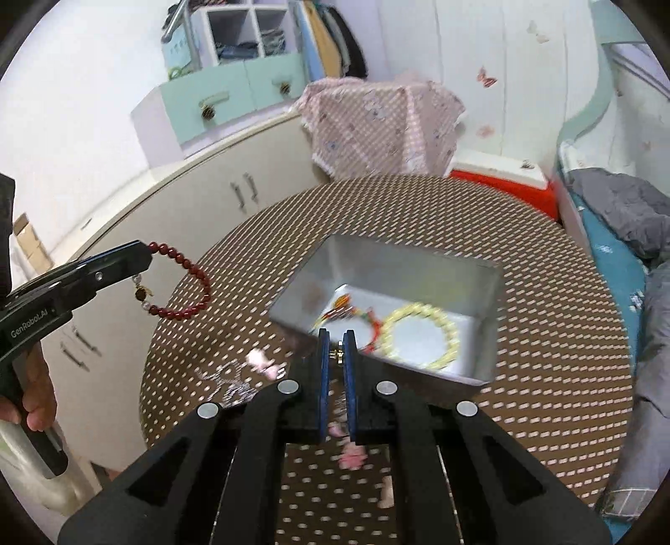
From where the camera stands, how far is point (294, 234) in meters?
0.346

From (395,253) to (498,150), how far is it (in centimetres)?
158.3

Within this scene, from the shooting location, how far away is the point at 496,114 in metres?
1.078

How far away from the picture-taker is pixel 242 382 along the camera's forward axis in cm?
20.0

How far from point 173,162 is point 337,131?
2.209ft

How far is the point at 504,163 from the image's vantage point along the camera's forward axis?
1.132 meters

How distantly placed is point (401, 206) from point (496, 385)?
269 millimetres

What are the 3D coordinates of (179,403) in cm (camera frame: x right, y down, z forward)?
(-14.3, 12.0, 18.8)

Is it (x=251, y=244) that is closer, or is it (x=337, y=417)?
(x=337, y=417)

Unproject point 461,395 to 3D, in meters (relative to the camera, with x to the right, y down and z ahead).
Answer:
(0.071, 0.068, 0.120)

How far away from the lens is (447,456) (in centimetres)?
6.0

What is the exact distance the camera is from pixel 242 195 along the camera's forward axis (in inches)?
32.74

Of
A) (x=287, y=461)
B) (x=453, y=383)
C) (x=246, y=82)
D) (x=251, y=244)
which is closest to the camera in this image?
(x=453, y=383)

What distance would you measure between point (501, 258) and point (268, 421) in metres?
0.286

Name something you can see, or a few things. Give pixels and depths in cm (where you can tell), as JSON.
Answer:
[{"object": "dark red bead bracelet", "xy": [184, 289]}, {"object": "pale yellow bead bracelet", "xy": [419, 336]}, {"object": "open grey tin", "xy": [377, 260], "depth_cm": 21.2}, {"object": "pink charm", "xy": [262, 362], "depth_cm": 20.7}, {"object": "silver chain", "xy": [226, 377]}]

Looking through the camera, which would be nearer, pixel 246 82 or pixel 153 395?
pixel 153 395

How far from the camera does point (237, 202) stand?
827 millimetres

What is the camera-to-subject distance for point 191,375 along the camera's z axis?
0.209 metres
